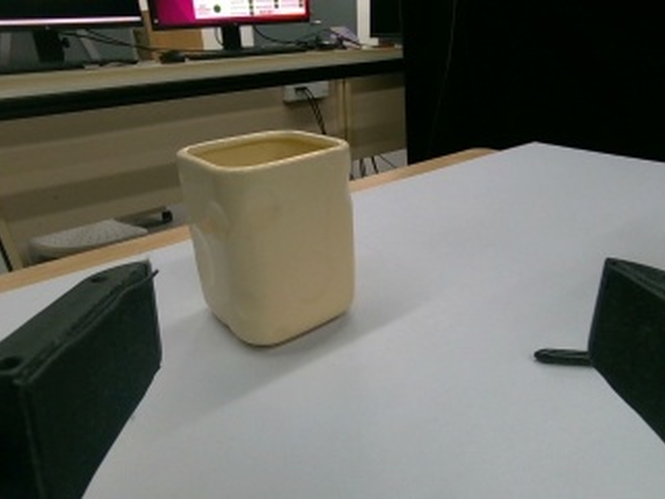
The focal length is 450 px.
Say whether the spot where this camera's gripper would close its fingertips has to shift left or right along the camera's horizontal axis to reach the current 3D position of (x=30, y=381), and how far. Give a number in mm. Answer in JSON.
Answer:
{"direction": "left", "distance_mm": 45}

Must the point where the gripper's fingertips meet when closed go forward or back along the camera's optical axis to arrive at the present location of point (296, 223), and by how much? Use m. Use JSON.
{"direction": "forward", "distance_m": 0.128}

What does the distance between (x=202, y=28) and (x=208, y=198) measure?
1.728 meters

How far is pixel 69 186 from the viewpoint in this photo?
4.212 ft

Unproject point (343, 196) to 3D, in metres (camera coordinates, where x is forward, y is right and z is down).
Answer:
(0.257, 0.006, -0.030)

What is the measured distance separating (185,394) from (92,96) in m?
0.950

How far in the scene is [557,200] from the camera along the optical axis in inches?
18.36

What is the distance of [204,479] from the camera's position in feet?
0.617

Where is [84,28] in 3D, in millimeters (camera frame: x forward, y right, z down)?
(1505, -843, -752)

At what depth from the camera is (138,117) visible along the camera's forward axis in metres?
1.326

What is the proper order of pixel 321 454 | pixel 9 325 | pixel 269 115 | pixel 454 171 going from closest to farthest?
pixel 321 454
pixel 9 325
pixel 454 171
pixel 269 115

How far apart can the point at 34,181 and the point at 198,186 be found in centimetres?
125.3

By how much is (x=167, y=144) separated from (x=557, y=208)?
1246 mm

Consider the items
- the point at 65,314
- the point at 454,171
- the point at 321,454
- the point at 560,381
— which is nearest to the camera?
the point at 65,314

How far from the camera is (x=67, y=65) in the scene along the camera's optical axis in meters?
1.406

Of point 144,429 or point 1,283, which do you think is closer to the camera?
point 144,429

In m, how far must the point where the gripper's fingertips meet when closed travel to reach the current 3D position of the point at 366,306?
0.193

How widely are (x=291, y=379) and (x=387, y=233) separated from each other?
0.204 m

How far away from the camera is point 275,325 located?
0.843ft

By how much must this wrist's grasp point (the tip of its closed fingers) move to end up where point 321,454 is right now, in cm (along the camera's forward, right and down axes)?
(8.3, -1.3, 8.2)

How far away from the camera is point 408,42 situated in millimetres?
1499

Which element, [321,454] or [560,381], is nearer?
[321,454]

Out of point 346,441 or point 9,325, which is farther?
point 9,325

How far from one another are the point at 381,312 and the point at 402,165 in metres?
1.954

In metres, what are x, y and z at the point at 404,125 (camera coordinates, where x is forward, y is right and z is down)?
(1.968, 0.312, -0.539)

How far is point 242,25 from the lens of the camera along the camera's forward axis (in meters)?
1.823

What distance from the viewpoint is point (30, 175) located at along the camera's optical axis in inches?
47.83
